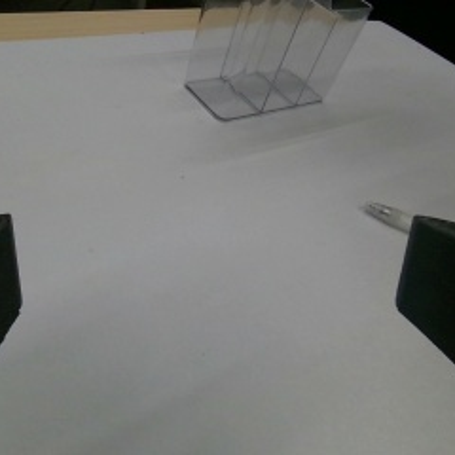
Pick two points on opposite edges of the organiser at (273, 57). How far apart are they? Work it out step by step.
Real size ≈ 13.8 cm
Edges: (188, 60), (344, 60)
Apparent size = 344 - 188 = 156 px
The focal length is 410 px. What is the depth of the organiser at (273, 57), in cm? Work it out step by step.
Distance = focal length * real size / apparent size = 410 * 13.8 / 156 = 36.3 cm
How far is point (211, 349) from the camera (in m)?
0.200
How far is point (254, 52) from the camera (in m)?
0.328
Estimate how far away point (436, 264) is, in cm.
8.7
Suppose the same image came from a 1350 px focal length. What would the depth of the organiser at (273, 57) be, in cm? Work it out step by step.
Distance = focal length * real size / apparent size = 1350 * 13.8 / 156 = 119.4 cm
